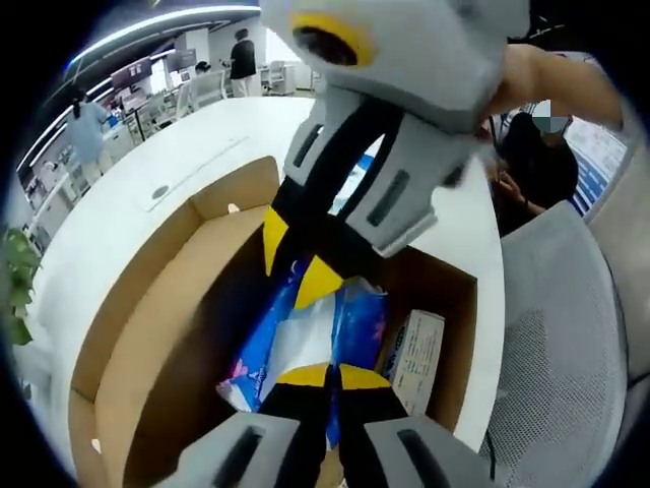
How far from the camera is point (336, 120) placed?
82mm

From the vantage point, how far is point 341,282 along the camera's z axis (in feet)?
0.340

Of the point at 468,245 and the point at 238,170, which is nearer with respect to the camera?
the point at 238,170

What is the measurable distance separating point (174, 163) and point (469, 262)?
61.6 cm

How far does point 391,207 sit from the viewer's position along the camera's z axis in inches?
3.41

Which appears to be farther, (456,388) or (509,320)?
(509,320)

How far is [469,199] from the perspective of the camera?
33.9cm

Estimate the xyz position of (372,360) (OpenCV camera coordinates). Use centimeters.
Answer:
(2.5, 6.5, 13.5)

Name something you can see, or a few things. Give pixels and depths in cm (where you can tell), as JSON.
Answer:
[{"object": "small white carton", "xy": [419, 351], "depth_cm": 12.2}, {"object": "table", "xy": [132, 219]}, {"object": "shoe box", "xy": [163, 337], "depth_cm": 9.4}]

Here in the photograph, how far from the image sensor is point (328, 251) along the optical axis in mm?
106

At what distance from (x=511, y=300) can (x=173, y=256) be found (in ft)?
1.497

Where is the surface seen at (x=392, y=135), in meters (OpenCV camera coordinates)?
(0.025, -0.058, 0.080)

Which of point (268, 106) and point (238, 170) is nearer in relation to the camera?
point (238, 170)

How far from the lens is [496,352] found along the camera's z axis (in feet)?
0.595

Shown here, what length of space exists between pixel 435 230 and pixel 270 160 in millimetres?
234

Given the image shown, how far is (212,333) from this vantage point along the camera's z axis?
11.4cm

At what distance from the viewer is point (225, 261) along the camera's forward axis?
4.63 inches

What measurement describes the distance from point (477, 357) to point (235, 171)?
30.5cm
